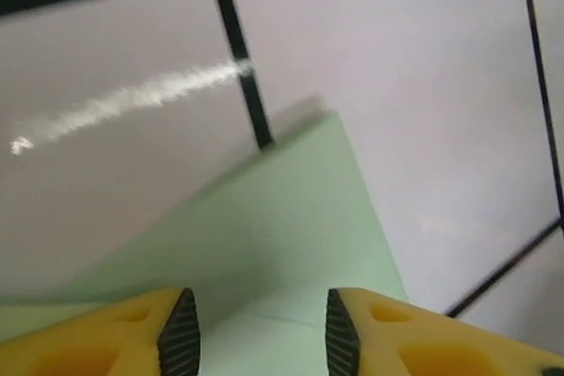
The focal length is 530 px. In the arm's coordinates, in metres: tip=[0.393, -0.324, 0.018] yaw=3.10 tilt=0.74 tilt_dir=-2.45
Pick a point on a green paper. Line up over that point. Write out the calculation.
Green paper: at (281, 237)
Going straight down, the gripper lands at: (234, 298)
Offset right in the image ≈ 0.012 m
Offset up in the image ≈ 0.009 m
Image right, in the arm's axes = (cos(yaw), sin(yaw)) = (cos(3.10), sin(3.10)) = (-0.999, 0.042)
Image up, in the arm's axes = (-sin(yaw), cos(yaw)) = (-0.042, -0.999)
Move = offset right · image right + offset up · image up = 0.012 · (-0.999, 0.042) + 0.009 · (-0.042, -0.999) = (-0.012, -0.008) m
New position = tip + move = (0.393, -0.324) + (-0.012, -0.008) = (0.381, -0.332) m
Length of the move = √((-0.012)² + (-0.008)²) = 0.014 m
Lined up before the move (within 0.02 m)? 0.014 < 0.02, so yes
